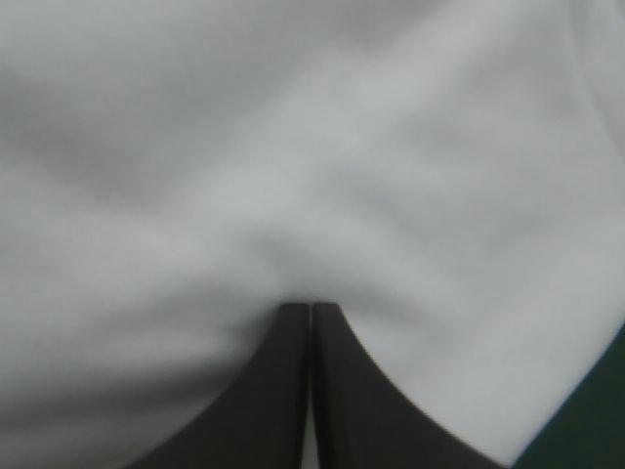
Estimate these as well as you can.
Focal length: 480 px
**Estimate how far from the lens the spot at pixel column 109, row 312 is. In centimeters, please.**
9.9

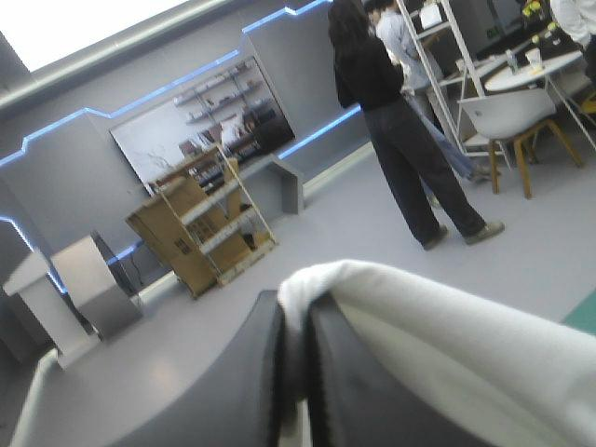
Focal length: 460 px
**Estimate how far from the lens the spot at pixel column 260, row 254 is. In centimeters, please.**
397.0

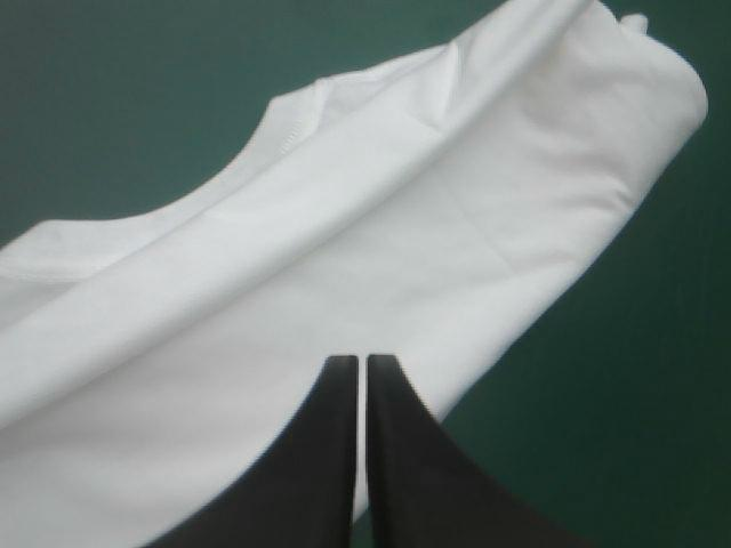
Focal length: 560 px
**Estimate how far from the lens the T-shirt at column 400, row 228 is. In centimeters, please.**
28.9

